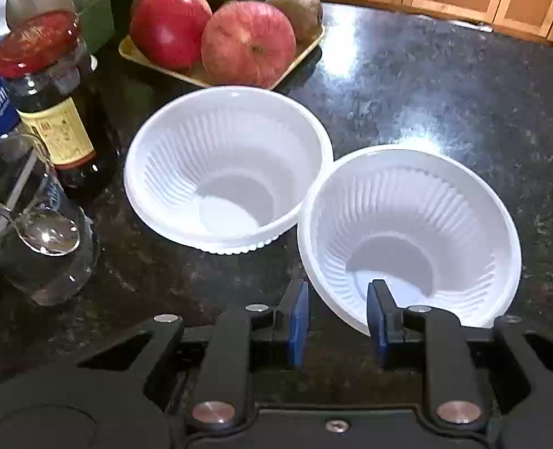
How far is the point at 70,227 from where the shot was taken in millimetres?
257

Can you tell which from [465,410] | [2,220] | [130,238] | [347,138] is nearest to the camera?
[465,410]

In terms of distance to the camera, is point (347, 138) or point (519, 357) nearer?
point (519, 357)

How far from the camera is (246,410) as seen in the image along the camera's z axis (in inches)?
2.54

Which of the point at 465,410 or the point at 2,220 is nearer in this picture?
the point at 465,410

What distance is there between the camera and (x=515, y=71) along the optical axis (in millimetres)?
391

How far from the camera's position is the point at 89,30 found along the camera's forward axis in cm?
38.7

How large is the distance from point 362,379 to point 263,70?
24.4 cm

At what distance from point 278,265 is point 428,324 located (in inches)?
7.25

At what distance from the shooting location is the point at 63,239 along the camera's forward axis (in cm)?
25.2

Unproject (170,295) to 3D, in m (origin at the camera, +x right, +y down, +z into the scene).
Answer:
(-0.069, 0.046, 0.262)

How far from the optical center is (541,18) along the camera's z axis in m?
1.949

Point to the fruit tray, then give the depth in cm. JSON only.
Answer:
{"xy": [187, 75], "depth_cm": 36.8}

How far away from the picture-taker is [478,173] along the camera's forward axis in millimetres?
312

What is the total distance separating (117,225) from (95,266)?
0.114 ft

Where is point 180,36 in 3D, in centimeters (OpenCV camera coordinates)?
(-8.9, -16.1, 33.2)

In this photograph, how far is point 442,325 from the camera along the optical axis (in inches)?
3.49

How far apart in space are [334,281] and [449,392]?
0.563 feet
